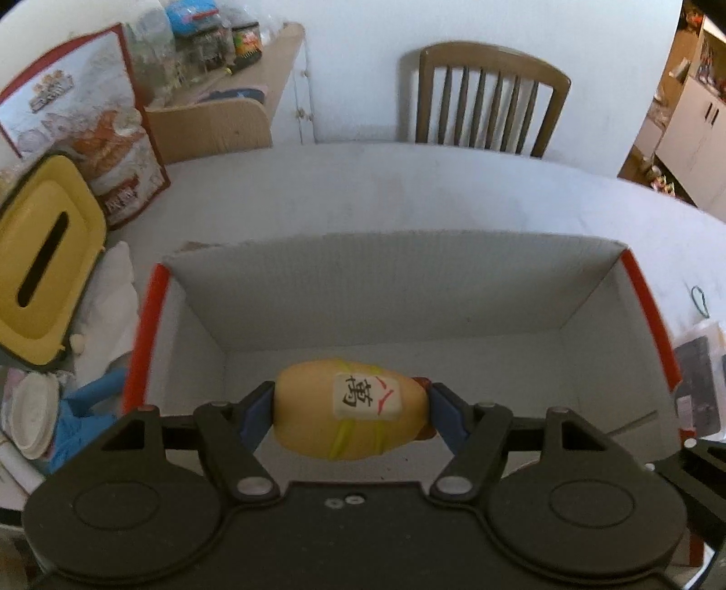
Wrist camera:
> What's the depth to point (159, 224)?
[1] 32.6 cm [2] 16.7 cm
[1] 32.6 cm
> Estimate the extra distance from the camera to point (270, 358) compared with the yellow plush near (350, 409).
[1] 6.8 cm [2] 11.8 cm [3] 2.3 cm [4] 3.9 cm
[2] 11.8 cm
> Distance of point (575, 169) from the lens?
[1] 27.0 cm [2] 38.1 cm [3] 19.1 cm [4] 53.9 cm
[2] 38.1 cm
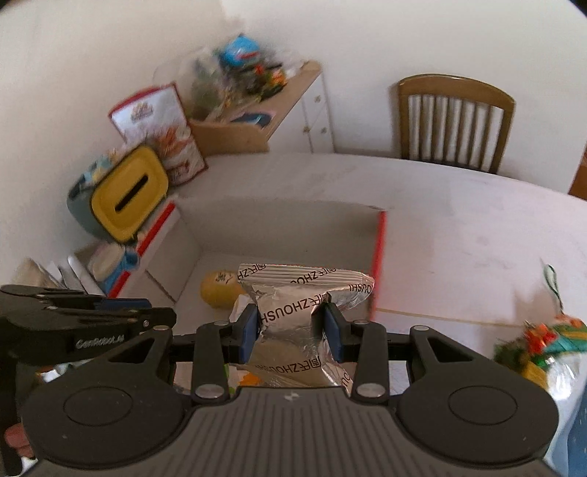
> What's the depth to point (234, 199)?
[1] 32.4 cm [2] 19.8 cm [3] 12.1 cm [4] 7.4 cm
[1] 32.4 cm
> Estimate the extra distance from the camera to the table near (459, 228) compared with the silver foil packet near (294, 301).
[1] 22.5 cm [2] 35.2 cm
[1] 22.5 cm
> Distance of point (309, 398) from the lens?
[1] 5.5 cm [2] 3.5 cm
[1] 5.5 cm
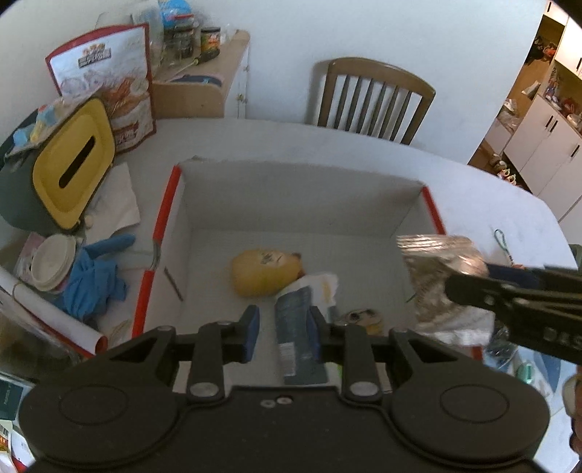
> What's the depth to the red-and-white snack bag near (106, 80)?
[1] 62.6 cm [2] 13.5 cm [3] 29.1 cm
[3] 29.1 cm
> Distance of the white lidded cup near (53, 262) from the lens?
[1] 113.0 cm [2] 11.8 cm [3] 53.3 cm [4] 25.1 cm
[4] 25.1 cm
